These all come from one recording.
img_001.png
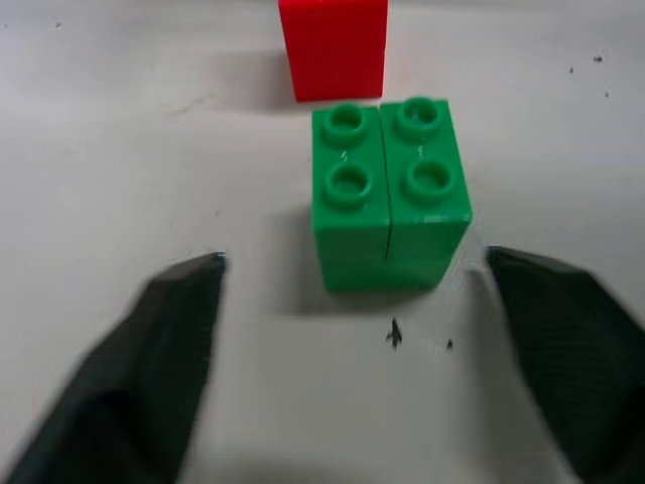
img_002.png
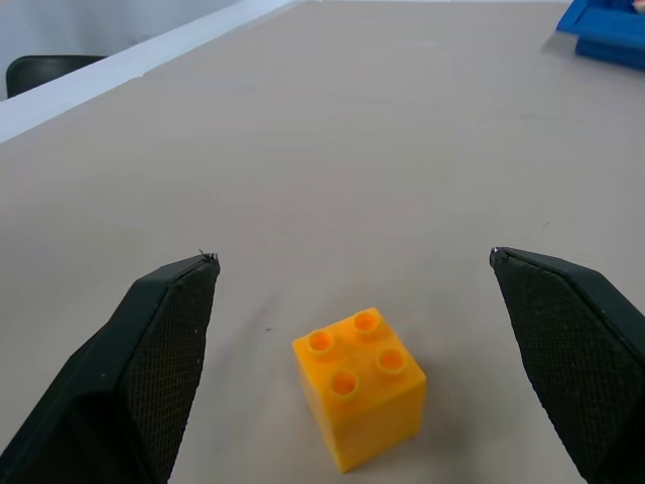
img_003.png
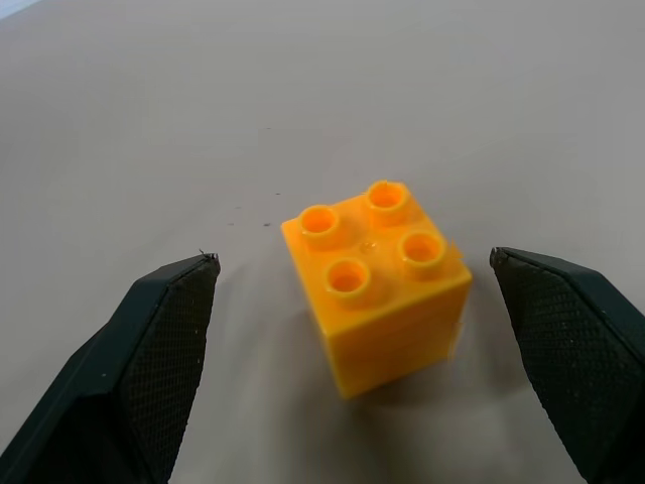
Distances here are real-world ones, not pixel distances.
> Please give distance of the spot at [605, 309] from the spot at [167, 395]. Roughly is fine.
roughly 3 inches
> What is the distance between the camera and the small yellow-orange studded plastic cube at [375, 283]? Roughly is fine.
roughly 3 inches
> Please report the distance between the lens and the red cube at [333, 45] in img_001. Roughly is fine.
roughly 5 inches
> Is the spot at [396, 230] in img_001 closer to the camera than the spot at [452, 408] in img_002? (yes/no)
yes
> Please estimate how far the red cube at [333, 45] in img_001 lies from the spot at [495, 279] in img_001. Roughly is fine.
roughly 3 inches
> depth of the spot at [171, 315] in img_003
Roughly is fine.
roughly 3 inches
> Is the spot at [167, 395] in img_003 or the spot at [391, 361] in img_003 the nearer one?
the spot at [167, 395] in img_003
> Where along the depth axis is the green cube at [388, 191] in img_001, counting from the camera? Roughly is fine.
roughly 3 inches
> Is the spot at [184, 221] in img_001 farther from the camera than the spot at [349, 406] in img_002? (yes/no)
yes
